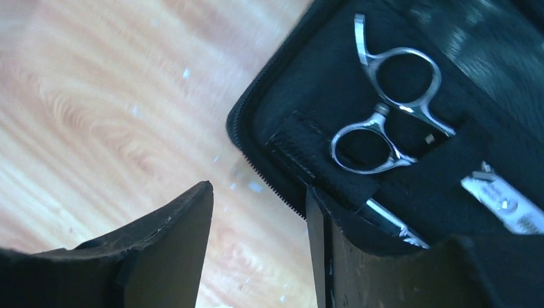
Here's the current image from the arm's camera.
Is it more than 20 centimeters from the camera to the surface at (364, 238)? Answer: Nope
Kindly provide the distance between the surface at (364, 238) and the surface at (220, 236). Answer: 12.2 centimeters
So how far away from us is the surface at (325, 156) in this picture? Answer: 14.0 centimeters
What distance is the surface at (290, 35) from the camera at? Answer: 13.2 centimeters
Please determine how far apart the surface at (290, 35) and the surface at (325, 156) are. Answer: 5.7 centimeters
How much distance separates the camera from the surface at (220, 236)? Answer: 18.4 centimeters
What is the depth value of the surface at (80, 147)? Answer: 18.7 centimeters
